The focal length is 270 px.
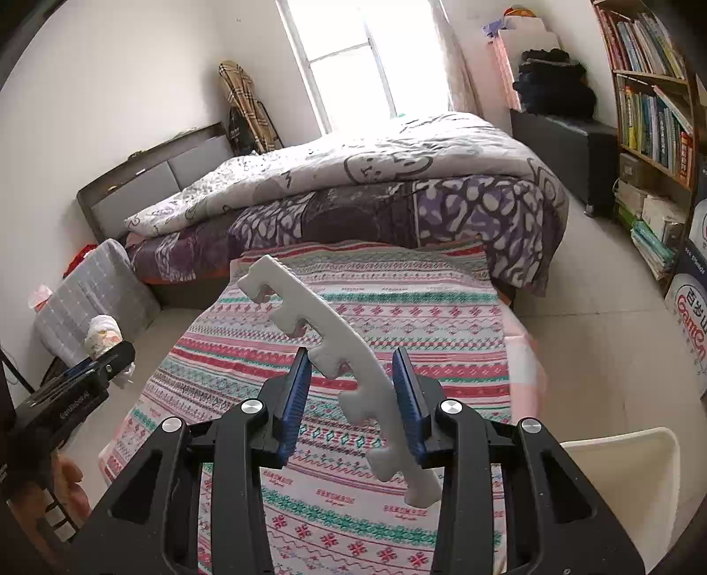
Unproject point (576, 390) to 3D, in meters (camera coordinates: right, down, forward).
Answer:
(0.487, 0.221, 0.415)

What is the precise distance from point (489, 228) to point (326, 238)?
351 mm

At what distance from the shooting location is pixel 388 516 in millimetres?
187

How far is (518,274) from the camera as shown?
437 mm

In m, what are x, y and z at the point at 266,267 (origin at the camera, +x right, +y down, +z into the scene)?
(-0.044, -0.011, 0.133)

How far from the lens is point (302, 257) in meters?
0.598

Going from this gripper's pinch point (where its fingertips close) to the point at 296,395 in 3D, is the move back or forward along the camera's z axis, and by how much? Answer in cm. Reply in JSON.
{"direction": "back", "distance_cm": 3.7}

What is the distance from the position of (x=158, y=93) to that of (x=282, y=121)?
4.464 feet

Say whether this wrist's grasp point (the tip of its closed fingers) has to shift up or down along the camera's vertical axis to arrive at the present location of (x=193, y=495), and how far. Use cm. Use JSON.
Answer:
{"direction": "down", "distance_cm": 2.4}

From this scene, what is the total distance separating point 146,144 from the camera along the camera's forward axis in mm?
1407

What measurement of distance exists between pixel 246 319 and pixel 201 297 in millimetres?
692

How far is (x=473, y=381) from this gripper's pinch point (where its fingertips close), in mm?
209

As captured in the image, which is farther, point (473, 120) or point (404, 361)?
point (473, 120)

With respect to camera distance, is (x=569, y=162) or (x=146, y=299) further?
(x=146, y=299)

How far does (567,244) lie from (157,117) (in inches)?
108.44

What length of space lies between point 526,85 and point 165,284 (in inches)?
89.41

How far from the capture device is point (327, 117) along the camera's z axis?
2318mm

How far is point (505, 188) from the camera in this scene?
0.448 meters

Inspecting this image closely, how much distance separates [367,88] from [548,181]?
2292mm

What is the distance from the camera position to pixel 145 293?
45.10 inches

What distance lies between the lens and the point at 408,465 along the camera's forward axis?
0.102 m

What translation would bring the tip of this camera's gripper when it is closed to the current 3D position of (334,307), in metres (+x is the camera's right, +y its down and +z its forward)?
(-0.031, -0.008, 0.303)

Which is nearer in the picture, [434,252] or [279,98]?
[434,252]

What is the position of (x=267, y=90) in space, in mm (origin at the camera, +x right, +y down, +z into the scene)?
(-887, -2060, 2174)

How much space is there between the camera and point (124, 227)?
1.211 m

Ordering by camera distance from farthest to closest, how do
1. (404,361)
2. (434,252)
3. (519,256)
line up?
1. (434,252)
2. (519,256)
3. (404,361)

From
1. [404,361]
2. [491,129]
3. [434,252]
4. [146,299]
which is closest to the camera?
[404,361]
